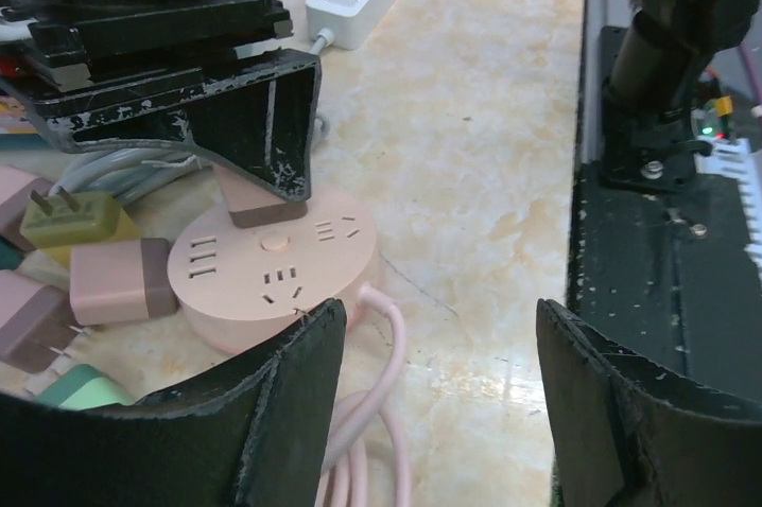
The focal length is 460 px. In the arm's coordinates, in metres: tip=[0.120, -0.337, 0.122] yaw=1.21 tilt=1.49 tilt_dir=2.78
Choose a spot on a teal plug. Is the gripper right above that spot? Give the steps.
Teal plug: pixel (2, 258)
Spot straight below the gripper: (440, 412)
Offset right in the picture ≈ -0.255 m
Offset up in the picture ≈ 0.078 m
Picture right, in the arm's axes = (cos(yaw), sin(yaw)) = (cos(1.21), sin(1.21)) = (0.353, 0.936)
Picture up, in the arm's axes = (-sin(yaw), cos(yaw)) = (-0.936, 0.353)
Move = offset right · picture right + offset up · picture up = -0.255 · (0.353, 0.936) + 0.078 · (-0.936, 0.353) = (-0.163, -0.211) m
Goal = tip + move = (0.120, -0.337) + (-0.163, -0.211) = (-0.043, -0.548) m
Length of the move = √((-0.163)² + (-0.211)²) = 0.267 m
Lined up (within 0.02 m)? 0.267 ≥ 0.02, so no
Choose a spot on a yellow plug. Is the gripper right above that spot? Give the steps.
Yellow plug: pixel (67, 220)
Spot straight below the gripper: (440, 412)
Offset right in the picture ≈ -0.197 m
Offset up in the picture ≈ 0.082 m
Picture right, in the arm's axes = (cos(yaw), sin(yaw)) = (cos(1.21), sin(1.21)) = (0.353, 0.936)
Picture up, in the arm's axes = (-sin(yaw), cos(yaw)) = (-0.936, 0.353)
Move = offset right · picture right + offset up · picture up = -0.197 · (0.353, 0.936) + 0.082 · (-0.936, 0.353) = (-0.146, -0.155) m
Goal = tip + move = (0.120, -0.337) + (-0.146, -0.155) = (-0.026, -0.492) m
Length of the move = √((-0.146)² + (-0.155)²) = 0.213 m
Lined up (within 0.02 m)? 0.213 ≥ 0.02, so no
